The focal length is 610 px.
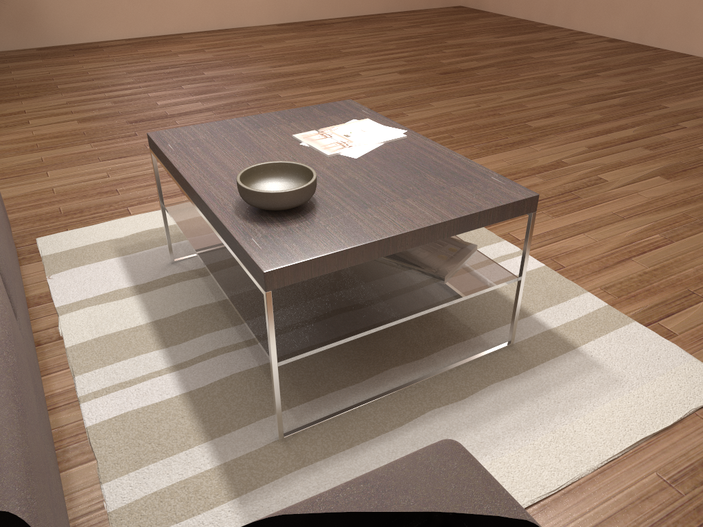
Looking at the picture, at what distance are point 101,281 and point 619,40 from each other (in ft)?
19.5

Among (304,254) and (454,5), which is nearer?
(304,254)

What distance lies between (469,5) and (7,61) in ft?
18.6

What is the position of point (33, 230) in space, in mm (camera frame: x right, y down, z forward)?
(-1447, -151, 2768)

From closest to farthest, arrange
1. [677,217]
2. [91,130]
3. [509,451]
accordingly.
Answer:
1. [509,451]
2. [677,217]
3. [91,130]

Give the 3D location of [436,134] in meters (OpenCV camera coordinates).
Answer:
(0.54, -0.82, 3.86)

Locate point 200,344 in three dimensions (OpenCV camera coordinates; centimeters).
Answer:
(-51, 27, 205)

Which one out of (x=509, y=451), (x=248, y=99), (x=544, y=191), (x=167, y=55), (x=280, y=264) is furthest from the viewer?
(x=167, y=55)

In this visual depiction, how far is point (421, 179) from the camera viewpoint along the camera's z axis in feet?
6.07

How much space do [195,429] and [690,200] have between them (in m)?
2.62

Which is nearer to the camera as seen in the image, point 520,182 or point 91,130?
point 520,182

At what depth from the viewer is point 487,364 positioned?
1957mm

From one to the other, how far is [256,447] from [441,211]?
82 cm

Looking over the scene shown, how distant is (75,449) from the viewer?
1669mm

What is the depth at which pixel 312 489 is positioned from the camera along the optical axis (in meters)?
1.54

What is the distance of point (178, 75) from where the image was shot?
16.9ft

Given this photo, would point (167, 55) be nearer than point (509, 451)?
No

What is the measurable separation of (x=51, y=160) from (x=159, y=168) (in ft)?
2.17

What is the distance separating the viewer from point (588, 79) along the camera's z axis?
16.4 ft

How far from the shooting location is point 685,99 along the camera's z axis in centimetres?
452

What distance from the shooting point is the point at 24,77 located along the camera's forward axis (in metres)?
5.11

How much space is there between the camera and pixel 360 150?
6.76 feet

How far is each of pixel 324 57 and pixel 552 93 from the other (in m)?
2.16
